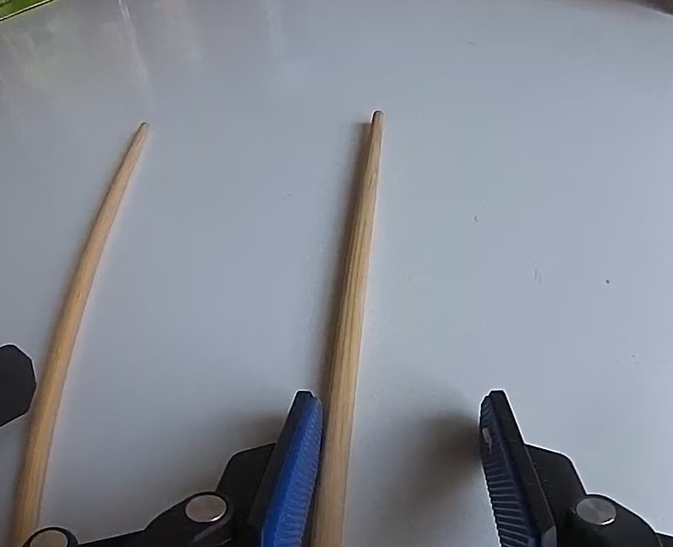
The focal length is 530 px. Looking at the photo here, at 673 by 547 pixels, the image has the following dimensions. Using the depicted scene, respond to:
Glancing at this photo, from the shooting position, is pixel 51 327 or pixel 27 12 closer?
pixel 51 327

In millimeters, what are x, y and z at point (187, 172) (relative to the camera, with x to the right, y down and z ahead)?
(-61, -41, 207)

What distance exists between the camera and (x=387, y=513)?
0.11 meters

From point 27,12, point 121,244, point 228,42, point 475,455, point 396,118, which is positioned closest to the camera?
point 475,455

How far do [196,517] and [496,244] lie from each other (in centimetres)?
12.3

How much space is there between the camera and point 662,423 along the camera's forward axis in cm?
11.6

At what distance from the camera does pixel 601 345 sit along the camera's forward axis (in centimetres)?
13.4

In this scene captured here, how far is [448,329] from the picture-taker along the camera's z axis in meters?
0.14

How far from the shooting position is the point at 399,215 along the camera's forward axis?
176 millimetres

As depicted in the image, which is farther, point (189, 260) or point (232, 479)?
point (189, 260)

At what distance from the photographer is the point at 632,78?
22.2cm

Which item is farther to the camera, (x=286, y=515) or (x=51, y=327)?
(x=51, y=327)

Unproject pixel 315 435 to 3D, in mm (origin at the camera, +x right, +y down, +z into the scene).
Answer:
(-5, 36, 115)

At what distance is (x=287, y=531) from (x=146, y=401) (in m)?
0.07

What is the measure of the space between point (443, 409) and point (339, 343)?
3.4 centimetres

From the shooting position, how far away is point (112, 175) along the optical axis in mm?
215

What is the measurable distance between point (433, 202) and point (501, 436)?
9.9 centimetres

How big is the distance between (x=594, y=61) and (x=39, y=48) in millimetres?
407

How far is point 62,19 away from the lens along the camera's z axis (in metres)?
0.40

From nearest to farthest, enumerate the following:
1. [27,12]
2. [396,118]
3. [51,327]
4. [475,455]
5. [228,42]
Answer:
[475,455]
[51,327]
[396,118]
[228,42]
[27,12]

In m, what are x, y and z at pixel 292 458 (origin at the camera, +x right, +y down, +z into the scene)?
(-0.009, 0.035, 0.096)

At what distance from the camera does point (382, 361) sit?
141 mm

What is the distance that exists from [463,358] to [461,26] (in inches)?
8.31
